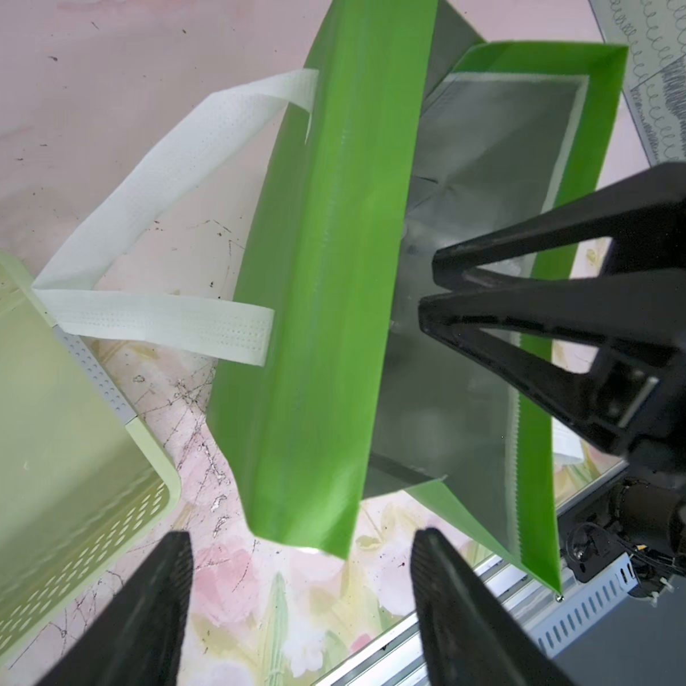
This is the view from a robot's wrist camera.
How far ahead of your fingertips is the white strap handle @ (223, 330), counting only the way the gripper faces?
approx. 7.9 cm
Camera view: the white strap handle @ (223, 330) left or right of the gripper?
left
